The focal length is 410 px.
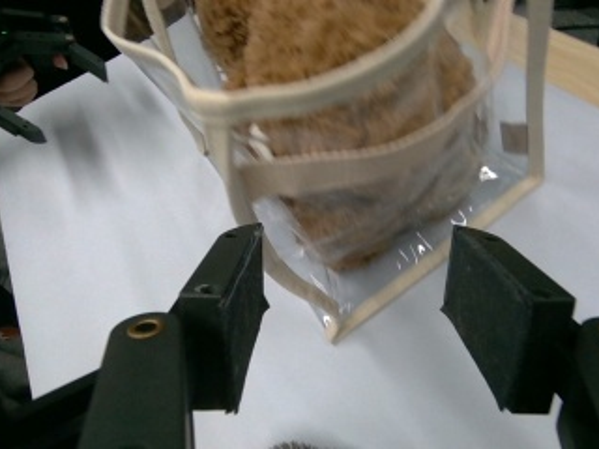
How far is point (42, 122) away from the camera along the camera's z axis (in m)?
0.534

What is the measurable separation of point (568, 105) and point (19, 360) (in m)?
0.582

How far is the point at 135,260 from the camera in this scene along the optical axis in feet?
1.209

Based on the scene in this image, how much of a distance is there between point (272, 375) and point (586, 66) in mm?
406

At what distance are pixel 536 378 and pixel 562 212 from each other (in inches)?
10.29

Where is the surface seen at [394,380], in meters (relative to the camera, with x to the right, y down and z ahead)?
(0.060, 0.099, 0.255)

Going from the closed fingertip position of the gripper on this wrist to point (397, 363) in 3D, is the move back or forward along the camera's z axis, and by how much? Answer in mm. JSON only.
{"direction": "forward", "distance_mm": 148}

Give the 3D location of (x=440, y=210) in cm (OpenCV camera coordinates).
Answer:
(10.5, -1.0, 29.7)

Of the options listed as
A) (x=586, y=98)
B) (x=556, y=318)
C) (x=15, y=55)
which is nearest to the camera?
(x=556, y=318)

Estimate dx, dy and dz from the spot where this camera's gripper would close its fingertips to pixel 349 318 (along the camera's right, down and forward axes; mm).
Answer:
(22, 60, 173)

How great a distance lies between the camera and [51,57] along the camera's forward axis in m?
0.419

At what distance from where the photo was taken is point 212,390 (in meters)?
0.074

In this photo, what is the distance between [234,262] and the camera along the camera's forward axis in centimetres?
8.3

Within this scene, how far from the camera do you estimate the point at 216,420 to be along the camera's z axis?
0.895 ft

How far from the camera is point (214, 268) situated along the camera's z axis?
81mm

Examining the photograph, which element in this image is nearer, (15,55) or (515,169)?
(515,169)

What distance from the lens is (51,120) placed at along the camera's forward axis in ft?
1.743

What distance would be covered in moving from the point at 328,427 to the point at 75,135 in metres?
0.445

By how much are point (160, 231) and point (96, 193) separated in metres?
0.105

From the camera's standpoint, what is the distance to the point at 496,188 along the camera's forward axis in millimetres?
309

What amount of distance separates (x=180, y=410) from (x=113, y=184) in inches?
16.85

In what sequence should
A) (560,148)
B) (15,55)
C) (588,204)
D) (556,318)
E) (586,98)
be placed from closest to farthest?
(556,318), (588,204), (560,148), (586,98), (15,55)

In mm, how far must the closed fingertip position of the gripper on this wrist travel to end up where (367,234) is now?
153

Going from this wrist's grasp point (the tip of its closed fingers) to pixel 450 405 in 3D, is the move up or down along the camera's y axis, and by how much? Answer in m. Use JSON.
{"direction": "down", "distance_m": 0.102}

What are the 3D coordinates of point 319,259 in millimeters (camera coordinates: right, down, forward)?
(14, 24, 284)

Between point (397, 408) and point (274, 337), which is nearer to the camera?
point (397, 408)

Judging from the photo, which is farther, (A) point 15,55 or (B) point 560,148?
(A) point 15,55
